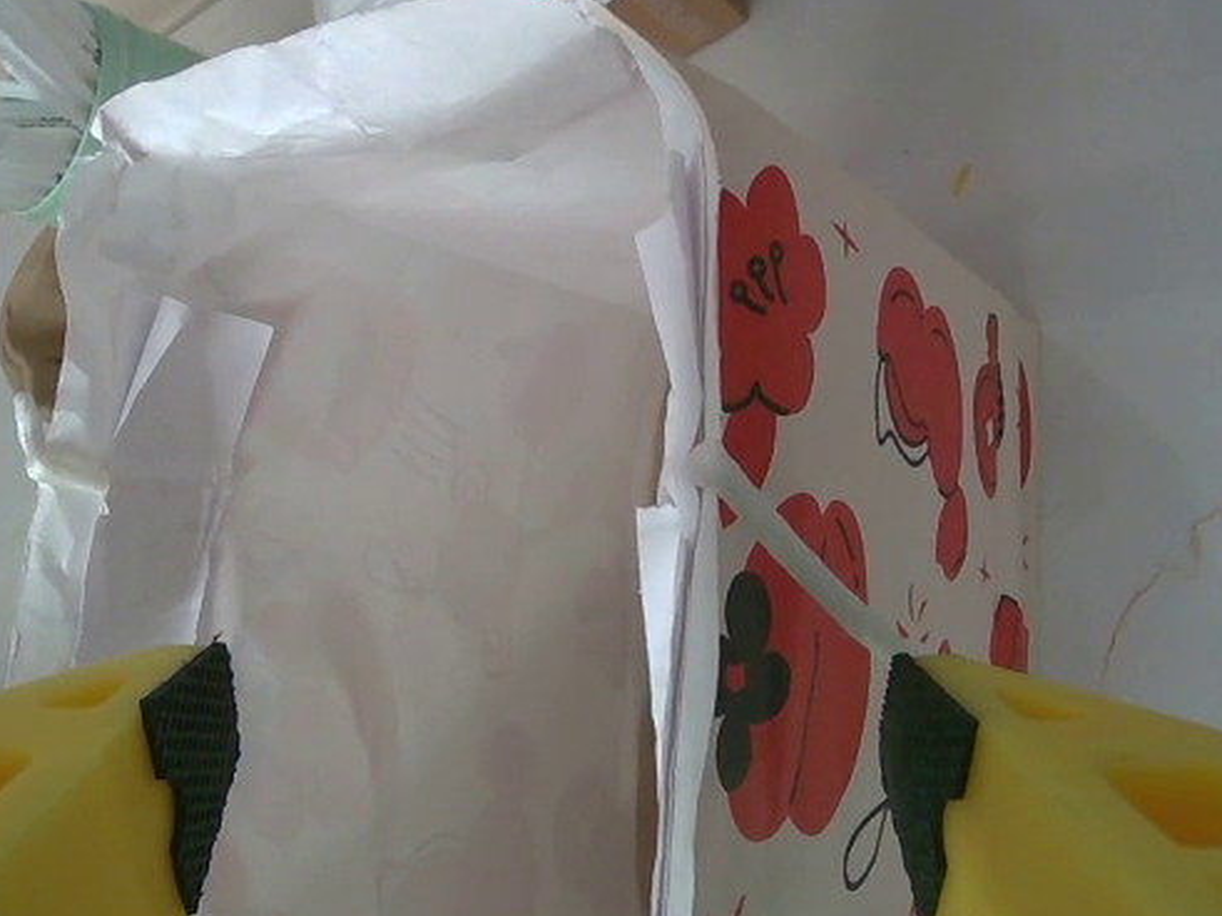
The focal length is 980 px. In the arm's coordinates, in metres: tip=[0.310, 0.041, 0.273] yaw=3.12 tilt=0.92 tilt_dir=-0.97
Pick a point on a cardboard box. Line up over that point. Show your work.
Cardboard box: pixel (685, 3)
Where the gripper would land: (711, 673)
Error right in the picture ≈ -0.109 m
Error up in the picture ≈ 0.235 m
Picture right, in the arm's axes = (cos(yaw), sin(yaw)) = (cos(3.12), sin(3.12)) = (-1.000, 0.022)
Picture up, in the arm's axes = (-sin(yaw), cos(yaw)) = (-0.022, -1.000)
Move = error right × picture right + error up × picture up = -0.109 × (-1.000, 0.022) + 0.235 × (-0.022, -1.000) = (0.104, -0.237) m
Goal = tip + move = (0.310, 0.041) + (0.104, -0.237) = (0.414, -0.196) m
Length of the move = √(0.104² + (-0.237)²) = 0.259 m
Lined up already (within 0.02 m)? 0.259 ≥ 0.02, so no
